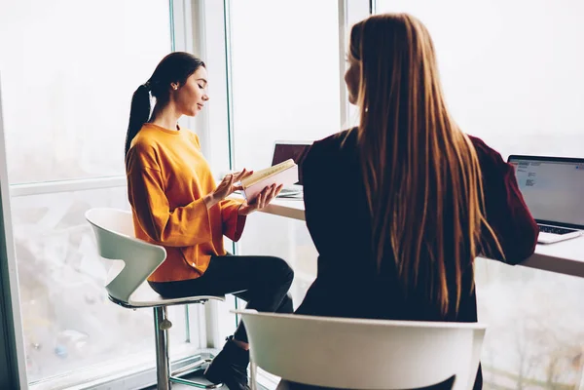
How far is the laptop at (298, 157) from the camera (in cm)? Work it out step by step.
Endpoints: (293, 141), (282, 197)
Actual span ≈ 22.5 cm
Apparent span = sqrt((293 - 282)^2 + (197 - 141)^2) = 57 px
Focal length ≈ 570 px
Depth = focal length * actual span / apparent span = 570 * 22.5 / 57 = 225.0 cm
